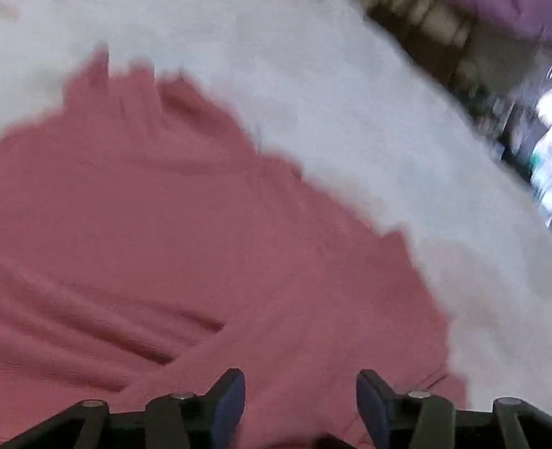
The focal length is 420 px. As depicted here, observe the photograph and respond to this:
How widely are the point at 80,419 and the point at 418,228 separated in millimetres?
377

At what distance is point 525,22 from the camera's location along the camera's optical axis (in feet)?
3.85

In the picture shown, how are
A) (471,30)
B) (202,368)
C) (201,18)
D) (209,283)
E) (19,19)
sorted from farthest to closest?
(471,30), (201,18), (19,19), (209,283), (202,368)

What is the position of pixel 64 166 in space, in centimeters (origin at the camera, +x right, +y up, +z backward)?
(-13.1, 3.9, -23.3)

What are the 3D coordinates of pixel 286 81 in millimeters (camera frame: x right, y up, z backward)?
(12, 191, -528)

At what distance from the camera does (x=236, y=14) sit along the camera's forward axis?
0.69m

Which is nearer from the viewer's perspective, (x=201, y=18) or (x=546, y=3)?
(x=201, y=18)

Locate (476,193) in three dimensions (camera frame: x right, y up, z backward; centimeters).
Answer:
(30.8, 5.5, -58.8)

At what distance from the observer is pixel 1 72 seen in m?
0.28

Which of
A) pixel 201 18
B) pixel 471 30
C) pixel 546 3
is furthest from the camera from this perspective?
pixel 471 30

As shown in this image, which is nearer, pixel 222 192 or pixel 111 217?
pixel 111 217

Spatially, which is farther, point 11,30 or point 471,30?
point 471,30

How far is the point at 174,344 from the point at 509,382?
0.29m

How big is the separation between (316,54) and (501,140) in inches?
55.03

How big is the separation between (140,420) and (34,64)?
351 millimetres

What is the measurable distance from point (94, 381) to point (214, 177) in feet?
0.56

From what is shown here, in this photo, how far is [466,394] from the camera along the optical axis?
255 mm

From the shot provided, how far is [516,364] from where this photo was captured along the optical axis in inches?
12.85

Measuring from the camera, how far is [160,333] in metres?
0.18

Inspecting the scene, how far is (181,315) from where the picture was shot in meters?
0.20

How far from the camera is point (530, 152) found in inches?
73.47

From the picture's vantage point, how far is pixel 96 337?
168 mm

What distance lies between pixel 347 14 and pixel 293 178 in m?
0.96
